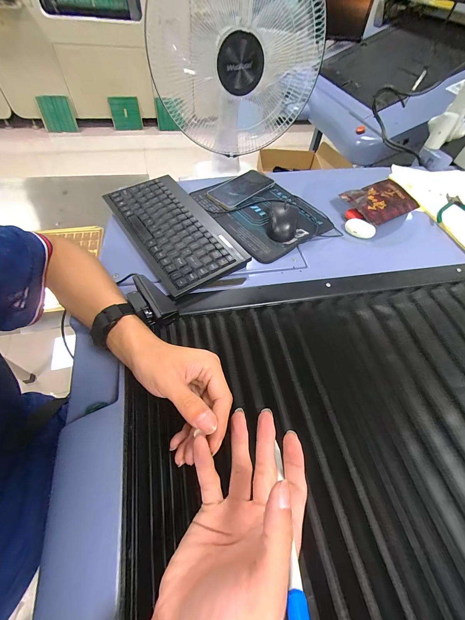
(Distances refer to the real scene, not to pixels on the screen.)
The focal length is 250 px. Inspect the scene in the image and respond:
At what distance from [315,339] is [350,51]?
2.120m

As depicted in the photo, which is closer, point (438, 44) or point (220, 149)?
point (220, 149)

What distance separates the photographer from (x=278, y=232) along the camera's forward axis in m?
0.478

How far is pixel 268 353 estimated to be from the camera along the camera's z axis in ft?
1.227

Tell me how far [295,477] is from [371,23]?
7.696 feet

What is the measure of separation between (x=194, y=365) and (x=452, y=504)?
1.091 feet

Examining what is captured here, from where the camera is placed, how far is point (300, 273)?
441 millimetres

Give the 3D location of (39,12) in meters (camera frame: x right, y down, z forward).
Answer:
(-1.301, -2.002, 1.688)

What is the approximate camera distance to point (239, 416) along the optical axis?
0.761 feet

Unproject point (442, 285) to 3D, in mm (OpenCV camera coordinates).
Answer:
(383, -45, 456)

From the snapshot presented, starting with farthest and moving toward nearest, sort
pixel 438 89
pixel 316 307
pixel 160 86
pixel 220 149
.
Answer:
pixel 438 89 > pixel 220 149 > pixel 160 86 > pixel 316 307

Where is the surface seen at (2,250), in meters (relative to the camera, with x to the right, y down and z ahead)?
(-0.252, -0.065, 0.274)

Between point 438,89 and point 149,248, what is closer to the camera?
point 149,248

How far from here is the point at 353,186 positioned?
62.3 centimetres

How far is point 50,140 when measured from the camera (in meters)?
2.108

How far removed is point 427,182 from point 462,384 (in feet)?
1.793

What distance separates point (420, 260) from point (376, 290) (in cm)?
13.8

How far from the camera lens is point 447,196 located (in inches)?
23.96

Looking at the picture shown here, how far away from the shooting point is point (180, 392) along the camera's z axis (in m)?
0.219

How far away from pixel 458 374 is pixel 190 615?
1.390 feet

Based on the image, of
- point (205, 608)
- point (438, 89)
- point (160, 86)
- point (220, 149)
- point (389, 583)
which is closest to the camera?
point (205, 608)

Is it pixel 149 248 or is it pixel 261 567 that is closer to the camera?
pixel 261 567

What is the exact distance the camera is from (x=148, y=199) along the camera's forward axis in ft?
1.578
